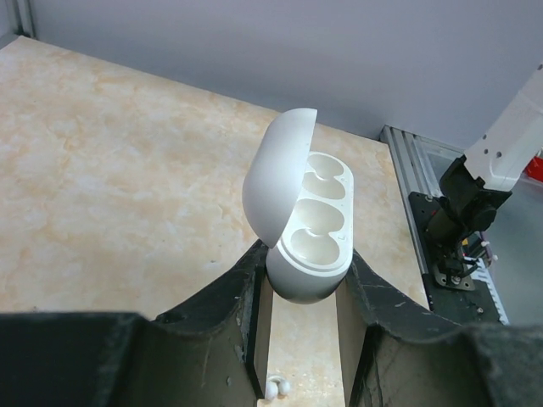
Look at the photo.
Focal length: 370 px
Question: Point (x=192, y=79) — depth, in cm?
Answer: ~76.4 centimeters

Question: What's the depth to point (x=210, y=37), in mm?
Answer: ~702 millimeters

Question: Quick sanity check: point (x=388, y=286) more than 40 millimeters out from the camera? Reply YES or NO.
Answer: YES

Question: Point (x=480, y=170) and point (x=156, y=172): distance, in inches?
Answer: ~17.5 inches

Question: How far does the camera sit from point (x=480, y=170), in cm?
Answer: ~46.5 centimeters

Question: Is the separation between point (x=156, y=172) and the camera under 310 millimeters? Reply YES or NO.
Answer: NO

